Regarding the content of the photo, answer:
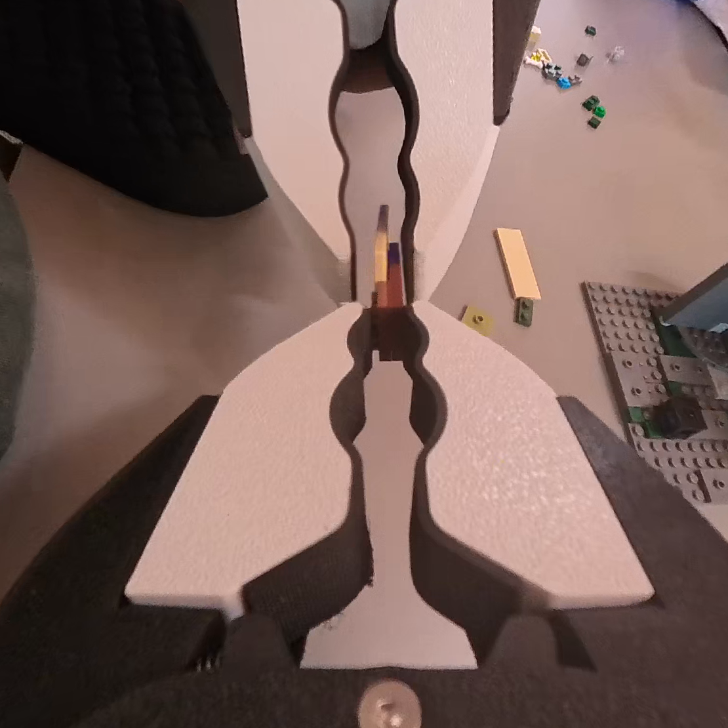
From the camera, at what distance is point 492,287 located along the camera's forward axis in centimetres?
28.4

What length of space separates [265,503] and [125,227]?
210 millimetres

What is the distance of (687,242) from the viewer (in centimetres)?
34.9

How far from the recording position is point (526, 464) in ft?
0.266

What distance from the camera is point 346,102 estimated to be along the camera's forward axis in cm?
32.4

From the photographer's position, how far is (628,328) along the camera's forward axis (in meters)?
0.292

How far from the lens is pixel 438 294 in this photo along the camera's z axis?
10.74 inches

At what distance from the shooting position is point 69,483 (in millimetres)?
193

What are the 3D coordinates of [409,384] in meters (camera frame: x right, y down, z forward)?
(0.022, 0.008, 0.245)

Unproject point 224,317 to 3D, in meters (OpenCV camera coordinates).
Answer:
(-0.061, -0.022, 0.237)

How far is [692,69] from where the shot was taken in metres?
0.472

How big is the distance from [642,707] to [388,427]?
0.183 metres

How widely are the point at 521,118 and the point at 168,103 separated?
238 mm

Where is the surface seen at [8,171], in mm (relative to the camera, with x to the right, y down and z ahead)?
(-160, -88, 244)

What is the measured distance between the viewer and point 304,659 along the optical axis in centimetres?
18.7
